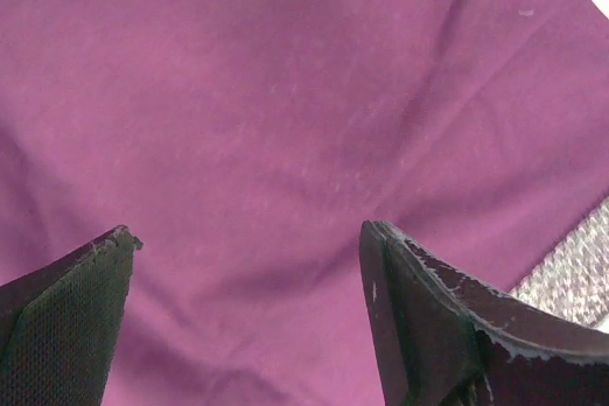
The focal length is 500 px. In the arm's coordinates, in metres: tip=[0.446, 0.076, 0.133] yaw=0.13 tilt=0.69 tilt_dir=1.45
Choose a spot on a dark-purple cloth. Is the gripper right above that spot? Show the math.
Dark-purple cloth: at (226, 55)
Going straight down, the gripper lands at: (218, 153)
Gap right in the picture ≈ 0.005 m
Gap up in the picture ≈ 0.051 m
Picture right, in the arm's axes = (cos(yaw), sin(yaw)) = (cos(0.13), sin(0.13)) = (0.992, 0.130)
Picture up, in the arm's axes = (-sin(yaw), cos(yaw)) = (-0.130, 0.992)
Move = gap right × picture right + gap up × picture up = 0.005 × (0.992, 0.130) + 0.051 × (-0.130, 0.992) = (-0.002, 0.051) m
Goal = tip + move = (0.446, 0.076) + (-0.002, 0.051) = (0.444, 0.127) m
Distance to move = √((-0.002)² + 0.051²) = 0.051 m
Lined up (within 0.02 m)? 0.051 ≥ 0.02, so no
